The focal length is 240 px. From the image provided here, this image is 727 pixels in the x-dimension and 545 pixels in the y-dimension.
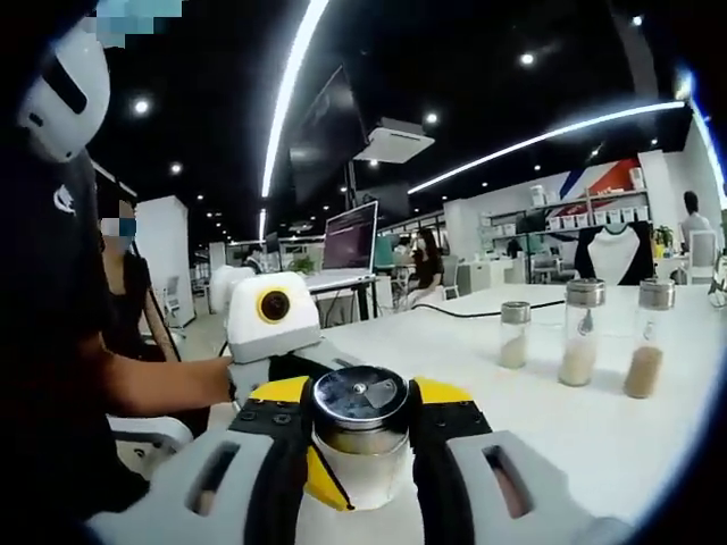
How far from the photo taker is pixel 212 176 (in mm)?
3653

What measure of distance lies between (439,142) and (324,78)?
233.7 cm

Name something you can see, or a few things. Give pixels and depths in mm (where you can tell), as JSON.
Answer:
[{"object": "laptop", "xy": [350, 240], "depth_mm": 868}, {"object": "cap", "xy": [361, 400], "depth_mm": 93}, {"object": "table", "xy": [546, 437]}]

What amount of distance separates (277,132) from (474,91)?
2477 millimetres

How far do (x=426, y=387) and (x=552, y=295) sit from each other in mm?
837

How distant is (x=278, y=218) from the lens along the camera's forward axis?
18.231ft

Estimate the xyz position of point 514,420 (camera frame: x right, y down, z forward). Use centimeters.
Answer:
(15.0, 14.5, 16.8)

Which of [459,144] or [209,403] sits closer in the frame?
[209,403]

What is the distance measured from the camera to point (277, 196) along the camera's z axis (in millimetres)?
5271

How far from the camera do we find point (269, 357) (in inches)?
6.53

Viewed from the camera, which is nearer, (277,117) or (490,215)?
(277,117)

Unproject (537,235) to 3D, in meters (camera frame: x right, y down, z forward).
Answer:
(2.697, -0.570, 2.928)

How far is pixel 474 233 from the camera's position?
5357 millimetres

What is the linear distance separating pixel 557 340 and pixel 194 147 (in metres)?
4.162

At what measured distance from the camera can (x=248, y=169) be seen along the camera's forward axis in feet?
12.246

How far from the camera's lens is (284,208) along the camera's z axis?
5.430 m

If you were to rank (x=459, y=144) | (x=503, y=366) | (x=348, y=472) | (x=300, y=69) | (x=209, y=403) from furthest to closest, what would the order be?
(x=459, y=144), (x=300, y=69), (x=503, y=366), (x=209, y=403), (x=348, y=472)

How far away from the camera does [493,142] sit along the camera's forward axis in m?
3.343
